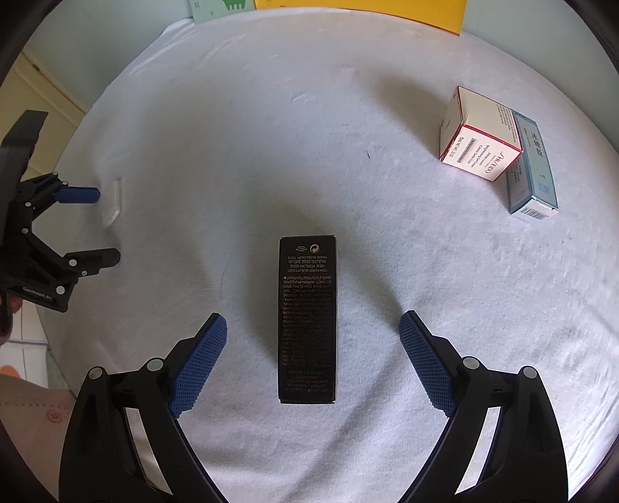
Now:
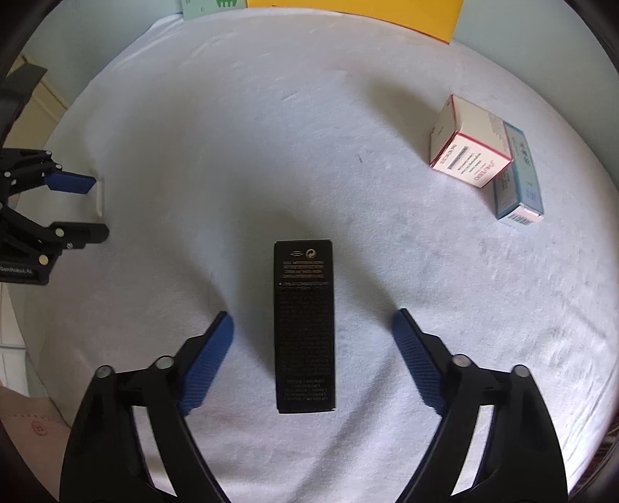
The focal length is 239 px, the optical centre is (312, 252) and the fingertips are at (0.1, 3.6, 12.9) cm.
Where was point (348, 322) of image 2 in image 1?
[354, 316]
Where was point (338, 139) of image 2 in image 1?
[347, 137]
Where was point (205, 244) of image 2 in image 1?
[218, 241]
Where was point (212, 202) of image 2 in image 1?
[224, 201]
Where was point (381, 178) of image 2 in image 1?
[389, 174]
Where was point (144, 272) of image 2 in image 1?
[161, 268]
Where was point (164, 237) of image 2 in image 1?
[179, 235]
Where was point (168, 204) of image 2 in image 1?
[182, 204]
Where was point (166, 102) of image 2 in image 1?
[180, 107]
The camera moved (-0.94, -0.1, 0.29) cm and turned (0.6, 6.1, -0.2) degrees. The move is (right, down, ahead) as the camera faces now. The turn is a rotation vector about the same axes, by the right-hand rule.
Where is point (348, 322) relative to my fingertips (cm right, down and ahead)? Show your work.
In image 1: (354, 316)
Lens distortion: small
Without the rotation = (354, 316) rotated by (-0.6, -6.1, 0.2) degrees = (328, 318)
Shift in x = 328 − 348 = -20 px
Pixels from centre = 328 − 312 = 16 px
Depth = (focal length × move right − pixels from centre × move ahead) ÷ shift = (239 × (-0.94) − 16 × 0.29) ÷ (-20) = (-224.66 − 4.64) ÷ (-20) = -229.3 ÷ (-20) = 11.5 cm
Right of the camera = (x − centre x) × depth ÷ focal length = (348 − 312) × 11.5 ÷ 239 = 1.7 cm
Down from the camera = (y − centre y) × depth ÷ focal length = (322 − 252) × 11.5 ÷ 239 = 3.4 cm
From the fingertips = (right, down, depth) − fingertips = (1.7, 3.4, 11.5) − (0.1, 3.6, 12.9) = (1.6, -0.2, -1.4) cm
Between the fingers? yes
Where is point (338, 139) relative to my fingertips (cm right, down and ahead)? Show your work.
In image 1: (347, 137)
Lens distortion: small
Without the rotation = (347, 137) rotated by (-0.6, -6.1, 0.2) degrees = (322, 141)
Shift in x = 322 − 338 = -16 px
Pixels from centre = 322 − 312 = 10 px
Depth = (focal length × move right − pixels from centre × move ahead) ÷ shift = (239 × (-0.94) − 10 × 0.29) ÷ (-16) = (-224.66 − 2.9) ÷ (-16) = -227.56 ÷ (-16) = 14.2 cm
Right of the camera ≈ 1.7 cm
Down from the camera ≈ -7.3 cm
From the fingertips = (right, down, depth) − fingertips = (1.7, -7.3, 14.2) − (0.1, 3.6, 12.9) = (1.6, -10.9, 1.3) cm
Between the fingers? no
